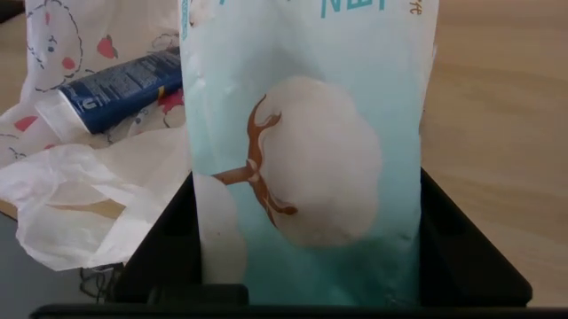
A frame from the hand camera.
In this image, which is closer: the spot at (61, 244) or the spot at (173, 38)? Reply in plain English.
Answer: The spot at (61, 244) and the spot at (173, 38) differ in depth, and the closer of them is the spot at (61, 244).
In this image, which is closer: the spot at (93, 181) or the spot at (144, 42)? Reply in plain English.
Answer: The spot at (93, 181) and the spot at (144, 42) differ in depth, and the closer of them is the spot at (93, 181).
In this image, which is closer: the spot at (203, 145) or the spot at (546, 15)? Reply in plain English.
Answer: The spot at (203, 145) and the spot at (546, 15) differ in depth, and the closer of them is the spot at (203, 145).
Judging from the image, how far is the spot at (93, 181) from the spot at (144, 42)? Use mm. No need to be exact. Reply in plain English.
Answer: From the spot at (93, 181) to the spot at (144, 42) it is 266 millimetres.
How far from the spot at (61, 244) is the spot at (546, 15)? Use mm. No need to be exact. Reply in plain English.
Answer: The Euclidean distance from the spot at (546, 15) to the spot at (61, 244) measures 466 millimetres.
